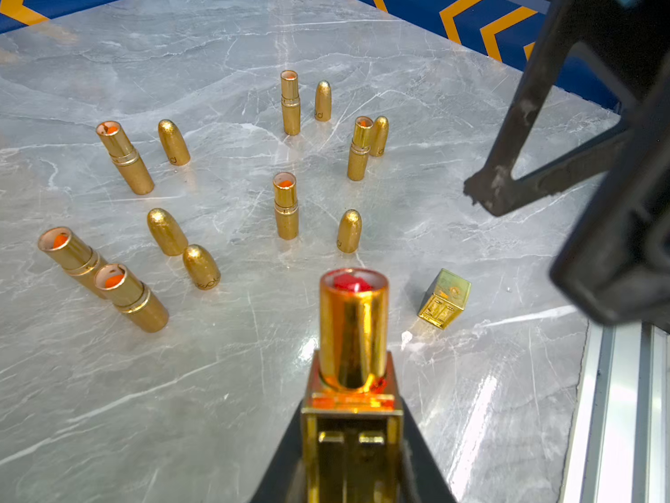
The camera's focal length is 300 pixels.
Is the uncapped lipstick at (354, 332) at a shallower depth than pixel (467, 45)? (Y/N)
Y.
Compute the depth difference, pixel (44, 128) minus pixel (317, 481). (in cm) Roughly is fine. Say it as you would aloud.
Twenty-four centimetres.
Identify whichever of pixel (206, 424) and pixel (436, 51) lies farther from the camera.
Pixel (436, 51).
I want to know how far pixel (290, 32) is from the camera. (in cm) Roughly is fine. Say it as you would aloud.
Forty-five centimetres.
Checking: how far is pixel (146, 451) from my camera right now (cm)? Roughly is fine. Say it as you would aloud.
Eighteen centimetres.
